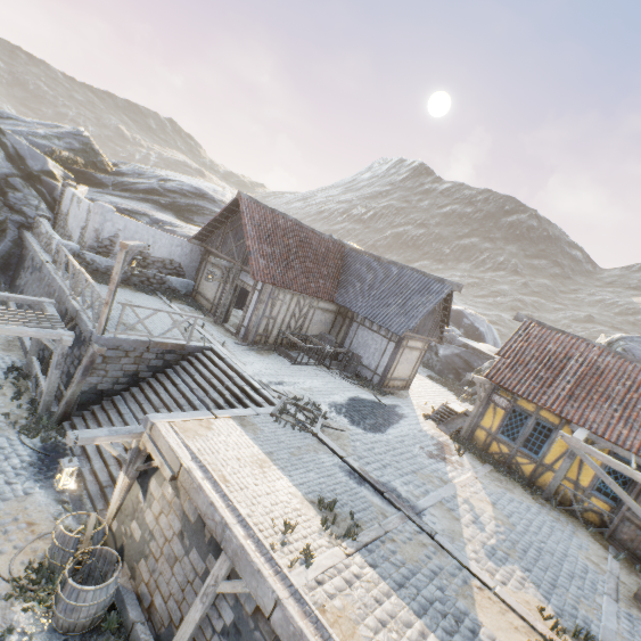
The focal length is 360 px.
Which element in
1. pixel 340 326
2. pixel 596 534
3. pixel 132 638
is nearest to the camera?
pixel 132 638

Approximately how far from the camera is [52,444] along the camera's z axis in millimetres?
10763

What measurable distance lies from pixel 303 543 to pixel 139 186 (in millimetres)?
31189

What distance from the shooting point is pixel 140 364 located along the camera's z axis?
41.4ft

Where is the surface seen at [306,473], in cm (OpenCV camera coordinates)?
(-32, 368, 863)

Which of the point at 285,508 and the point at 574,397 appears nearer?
the point at 285,508

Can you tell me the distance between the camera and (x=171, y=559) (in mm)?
6987

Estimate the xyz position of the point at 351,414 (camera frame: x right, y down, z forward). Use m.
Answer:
(1.13, 3.48, 13.17)

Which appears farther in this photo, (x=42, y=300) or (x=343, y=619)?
(x=42, y=300)

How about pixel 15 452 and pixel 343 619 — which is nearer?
pixel 343 619

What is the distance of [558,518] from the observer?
38.2ft

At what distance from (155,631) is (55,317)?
9.69 m

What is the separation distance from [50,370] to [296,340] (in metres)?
8.75

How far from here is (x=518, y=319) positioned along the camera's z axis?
1612 centimetres

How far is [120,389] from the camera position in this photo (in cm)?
1247

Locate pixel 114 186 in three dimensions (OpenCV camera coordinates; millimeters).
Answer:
(-16417, -10650, 29599)

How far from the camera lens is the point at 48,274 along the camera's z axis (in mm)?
15460

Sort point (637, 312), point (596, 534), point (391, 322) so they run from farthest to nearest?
point (637, 312) → point (391, 322) → point (596, 534)

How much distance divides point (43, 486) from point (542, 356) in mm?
17070

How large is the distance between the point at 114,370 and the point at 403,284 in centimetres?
1324

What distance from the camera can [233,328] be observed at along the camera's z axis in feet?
58.8

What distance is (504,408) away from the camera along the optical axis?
44.8 ft

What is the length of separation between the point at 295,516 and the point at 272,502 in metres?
0.53
